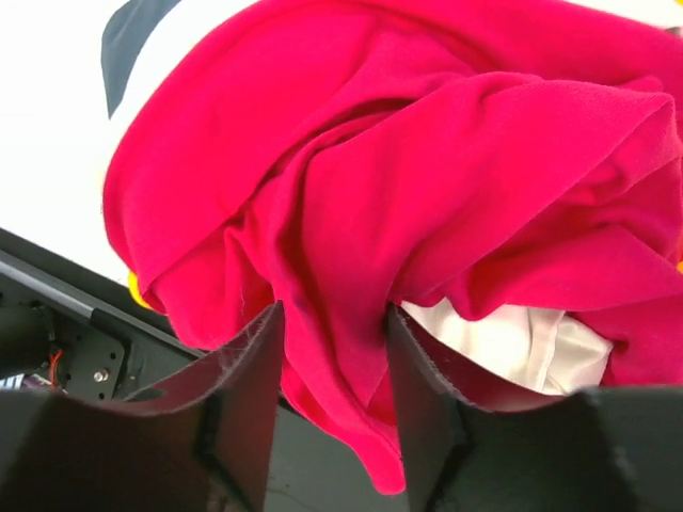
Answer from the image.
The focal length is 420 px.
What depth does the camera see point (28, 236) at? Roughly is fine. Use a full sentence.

The camera sees point (28, 236) at a depth of 40 centimeters.

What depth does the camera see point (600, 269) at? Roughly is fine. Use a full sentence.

The camera sees point (600, 269) at a depth of 15 centimeters.

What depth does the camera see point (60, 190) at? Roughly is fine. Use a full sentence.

The camera sees point (60, 190) at a depth of 38 centimeters.

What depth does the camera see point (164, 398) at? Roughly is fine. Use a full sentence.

The camera sees point (164, 398) at a depth of 7 centimeters.

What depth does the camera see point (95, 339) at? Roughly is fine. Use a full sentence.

The camera sees point (95, 339) at a depth of 37 centimeters.

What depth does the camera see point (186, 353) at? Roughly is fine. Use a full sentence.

The camera sees point (186, 353) at a depth of 36 centimeters.

